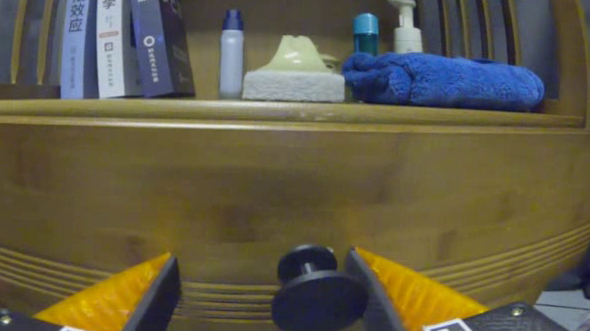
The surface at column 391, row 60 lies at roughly 26 cm from the camera.
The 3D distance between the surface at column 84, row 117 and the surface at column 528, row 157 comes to 28 cm.
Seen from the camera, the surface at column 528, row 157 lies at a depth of 19 cm.
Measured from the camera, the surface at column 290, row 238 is 17 cm away.
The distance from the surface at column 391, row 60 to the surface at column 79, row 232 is 28 cm.
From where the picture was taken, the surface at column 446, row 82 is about 24 cm away.
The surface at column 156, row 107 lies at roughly 16 cm from the camera.
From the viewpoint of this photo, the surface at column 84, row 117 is 15 cm away.
